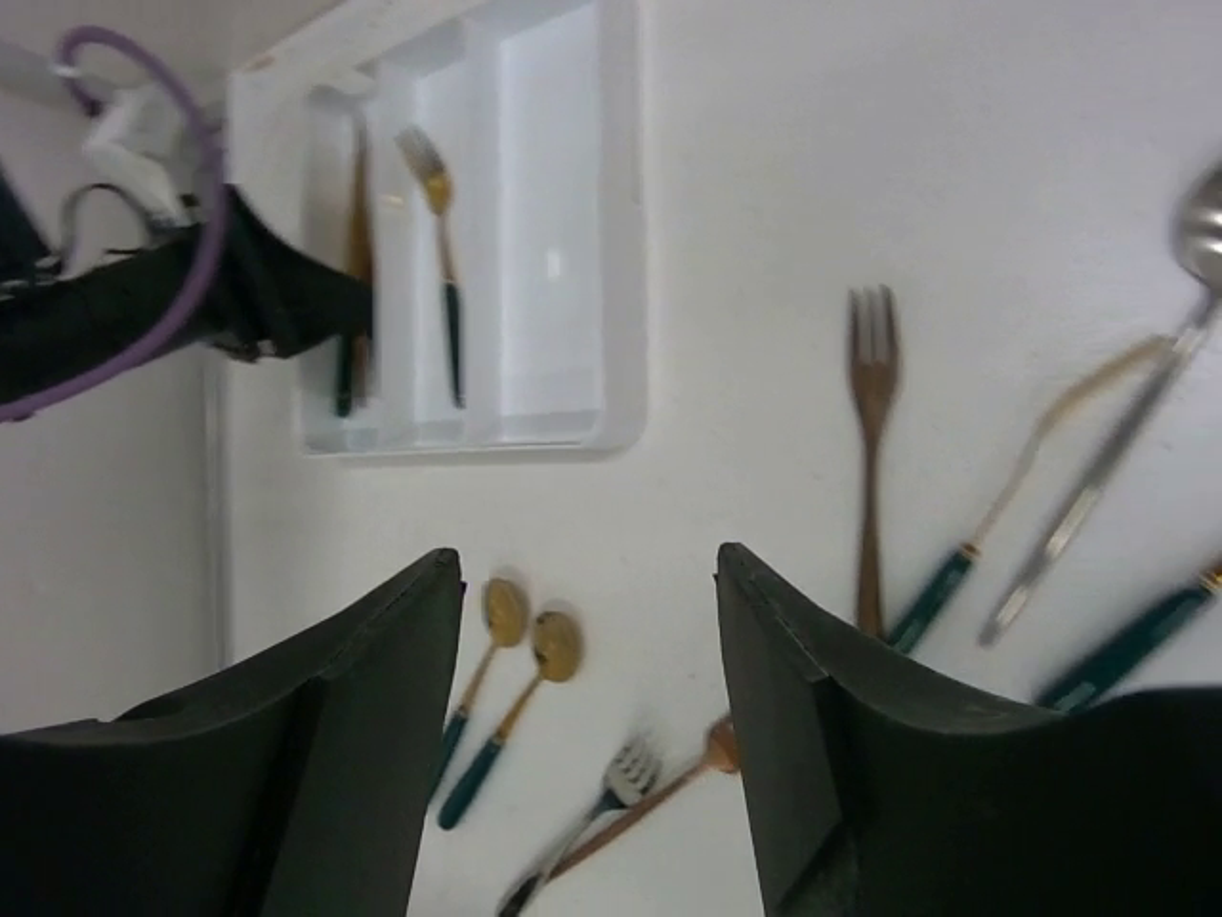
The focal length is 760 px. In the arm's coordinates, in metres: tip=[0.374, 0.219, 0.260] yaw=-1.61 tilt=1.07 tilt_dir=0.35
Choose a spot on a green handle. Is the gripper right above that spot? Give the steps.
Green handle: pixel (1096, 673)
Spot straight below the gripper: (900, 535)
Offset right in the picture ≈ 0.074 m
Offset up in the picture ≈ -0.054 m
Picture right, in the arm's axes = (cos(yaw), sin(yaw)) = (cos(-1.61), sin(-1.61)) = (-0.039, -0.999)
Picture up, in the arm's axes = (-sin(yaw), cos(yaw)) = (0.999, -0.039)
Move = offset right * picture right + offset up * picture up = 0.074 * (-0.039, -0.999) + (-0.054) * (0.999, -0.039) = (-0.057, -0.072) m
Goal = tip + move = (0.374, 0.219) + (-0.057, -0.072) = (0.317, 0.147) m
Distance to move = sqrt((-0.057)^2 + (-0.072)^2) = 0.092 m
Lined up (within 0.02 m)? 0.092 >= 0.02, so no
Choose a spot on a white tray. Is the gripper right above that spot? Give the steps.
White tray: pixel (520, 86)
Spot straight below the gripper: (900, 535)
Offset right in the picture ≈ -0.214 m
Offset up in the picture ≈ 0.278 m
Picture right, in the arm's axes = (cos(yaw), sin(yaw)) = (cos(-1.61), sin(-1.61)) = (-0.039, -0.999)
Picture up, in the arm's axes = (-sin(yaw), cos(yaw)) = (0.999, -0.039)
Move = offset right * picture right + offset up * picture up = -0.214 * (-0.039, -0.999) + 0.278 * (0.999, -0.039) = (0.286, 0.203) m
Goal = tip + move = (0.374, 0.219) + (0.286, 0.203) = (0.660, 0.422) m
Distance to move = sqrt(0.286^2 + 0.203^2) = 0.351 m
Lined up (within 0.02 m)? 0.351 >= 0.02, so no
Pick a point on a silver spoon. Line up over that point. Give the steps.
Silver spoon: pixel (1190, 249)
Spot straight below the gripper: (900, 535)
Offset right in the picture ≈ 0.112 m
Offset up in the picture ≈ 0.107 m
Picture right, in the arm's axes = (cos(yaw), sin(yaw)) = (cos(-1.61), sin(-1.61)) = (-0.039, -0.999)
Picture up, in the arm's axes = (-sin(yaw), cos(yaw)) = (0.999, -0.039)
Move = offset right * picture right + offset up * picture up = 0.112 * (-0.039, -0.999) + 0.107 * (0.999, -0.039) = (0.103, -0.116) m
Goal = tip + move = (0.374, 0.219) + (0.103, -0.116) = (0.477, 0.103) m
Distance to move = sqrt(0.103^2 + (-0.116)^2) = 0.155 m
Already lined up (within 0.02 m)? 0.155 >= 0.02, so no
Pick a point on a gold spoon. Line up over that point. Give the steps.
Gold spoon: pixel (558, 635)
Spot straight below the gripper: (900, 535)
Offset right in the picture ≈ -0.189 m
Offset up in the picture ≈ -0.057 m
Picture right, in the arm's axes = (cos(yaw), sin(yaw)) = (cos(-1.61), sin(-1.61)) = (-0.039, -0.999)
Picture up, in the arm's axes = (-sin(yaw), cos(yaw)) = (0.999, -0.039)
Move = offset right * picture right + offset up * picture up = -0.189 * (-0.039, -0.999) + (-0.057) * (0.999, -0.039) = (-0.050, 0.191) m
Goal = tip + move = (0.374, 0.219) + (-0.050, 0.191) = (0.324, 0.410) m
Distance to move = sqrt((-0.050)^2 + 0.191^2) = 0.197 m
Already lined up (within 0.02 m)? 0.197 >= 0.02, so no
